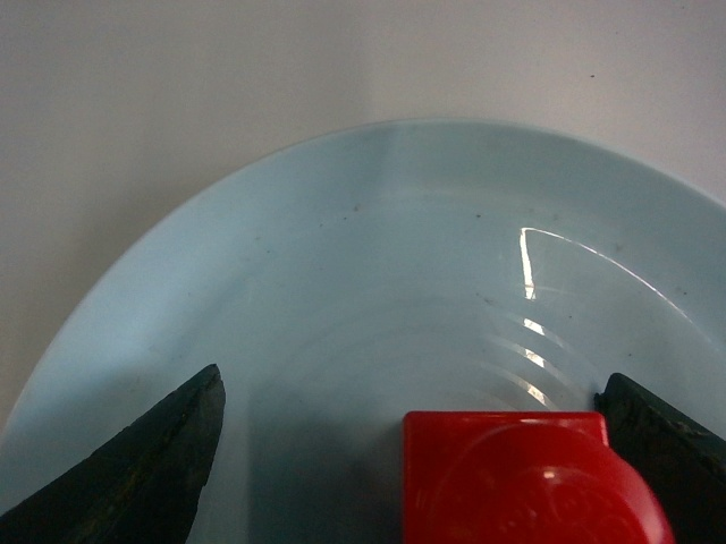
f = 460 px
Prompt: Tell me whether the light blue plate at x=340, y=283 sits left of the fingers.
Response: Yes.

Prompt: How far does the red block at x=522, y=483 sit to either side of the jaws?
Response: Right by 12 millimetres.

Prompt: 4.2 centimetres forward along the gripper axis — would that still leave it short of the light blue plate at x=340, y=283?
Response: No.

